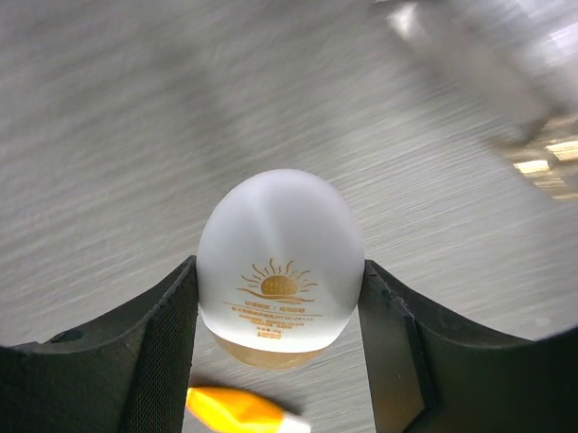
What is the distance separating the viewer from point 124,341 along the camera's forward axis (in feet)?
0.240

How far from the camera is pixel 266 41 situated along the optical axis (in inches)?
8.61

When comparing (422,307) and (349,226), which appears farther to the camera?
(349,226)

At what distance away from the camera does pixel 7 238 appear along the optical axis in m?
0.264

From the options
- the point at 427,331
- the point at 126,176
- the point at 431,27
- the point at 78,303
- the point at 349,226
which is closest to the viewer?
the point at 427,331

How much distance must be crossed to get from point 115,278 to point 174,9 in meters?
0.190

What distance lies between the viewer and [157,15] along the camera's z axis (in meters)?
0.212

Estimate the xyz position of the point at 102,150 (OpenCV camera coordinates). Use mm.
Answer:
(-121, -43, 241)

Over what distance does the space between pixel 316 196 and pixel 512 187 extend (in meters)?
0.199

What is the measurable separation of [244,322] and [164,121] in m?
0.155

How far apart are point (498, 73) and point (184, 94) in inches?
7.69

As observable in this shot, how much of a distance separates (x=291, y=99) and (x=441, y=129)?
0.329 ft

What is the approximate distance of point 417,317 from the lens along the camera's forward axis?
88mm

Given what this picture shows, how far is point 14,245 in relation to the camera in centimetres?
26.7

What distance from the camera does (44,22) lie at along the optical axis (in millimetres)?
212

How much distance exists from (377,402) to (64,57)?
24.5cm

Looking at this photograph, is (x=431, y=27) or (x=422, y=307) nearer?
(x=422, y=307)

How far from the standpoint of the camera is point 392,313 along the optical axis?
0.101 metres

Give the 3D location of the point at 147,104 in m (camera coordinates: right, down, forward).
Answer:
(-0.088, -0.070, 0.231)

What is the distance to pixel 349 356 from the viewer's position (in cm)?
31.9

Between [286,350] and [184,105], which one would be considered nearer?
[286,350]

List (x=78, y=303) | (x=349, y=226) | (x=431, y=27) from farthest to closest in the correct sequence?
(x=78, y=303)
(x=431, y=27)
(x=349, y=226)

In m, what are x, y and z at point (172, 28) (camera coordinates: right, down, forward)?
(-0.067, -0.109, 0.215)
